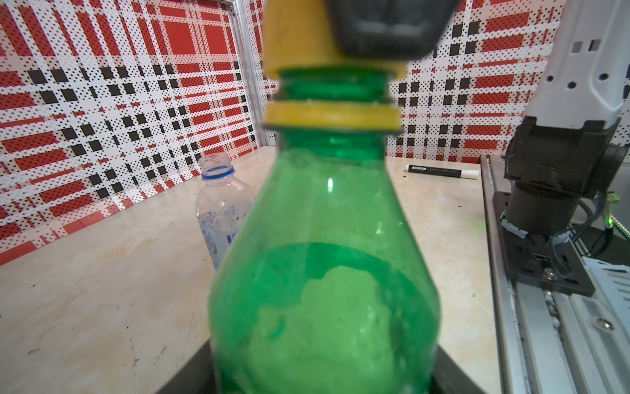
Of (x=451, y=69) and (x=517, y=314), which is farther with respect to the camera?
(x=451, y=69)

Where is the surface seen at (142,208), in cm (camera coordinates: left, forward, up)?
(41.3, 51.7, -3.2)

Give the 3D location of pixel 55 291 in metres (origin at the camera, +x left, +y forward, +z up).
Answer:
(0.381, 0.320, -0.131)

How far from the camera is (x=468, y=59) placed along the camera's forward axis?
0.506 meters

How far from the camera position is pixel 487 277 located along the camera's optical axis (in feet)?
0.882

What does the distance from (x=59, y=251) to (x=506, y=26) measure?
0.961 m

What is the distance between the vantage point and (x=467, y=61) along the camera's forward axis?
1.668ft

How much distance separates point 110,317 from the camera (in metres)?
0.271

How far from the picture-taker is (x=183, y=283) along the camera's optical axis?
305 millimetres

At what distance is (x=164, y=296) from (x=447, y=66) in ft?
2.292

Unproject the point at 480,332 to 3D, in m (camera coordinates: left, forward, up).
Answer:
(-0.159, 0.217, -0.127)

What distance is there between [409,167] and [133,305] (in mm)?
554

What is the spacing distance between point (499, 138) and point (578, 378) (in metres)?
0.503

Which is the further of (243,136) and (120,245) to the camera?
(243,136)

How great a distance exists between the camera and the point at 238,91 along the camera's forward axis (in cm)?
79.3

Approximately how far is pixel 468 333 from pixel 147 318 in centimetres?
35.4

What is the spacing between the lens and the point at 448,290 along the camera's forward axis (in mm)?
259

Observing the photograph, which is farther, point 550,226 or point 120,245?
point 120,245

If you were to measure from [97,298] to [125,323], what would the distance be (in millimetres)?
80

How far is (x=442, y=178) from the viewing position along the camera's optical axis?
1.599 ft

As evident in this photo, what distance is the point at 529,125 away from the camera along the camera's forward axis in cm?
23.7

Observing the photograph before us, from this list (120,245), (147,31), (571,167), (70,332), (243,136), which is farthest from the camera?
(243,136)

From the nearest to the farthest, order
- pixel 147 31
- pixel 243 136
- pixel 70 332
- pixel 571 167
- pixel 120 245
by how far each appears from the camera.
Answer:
pixel 571 167 → pixel 70 332 → pixel 120 245 → pixel 147 31 → pixel 243 136
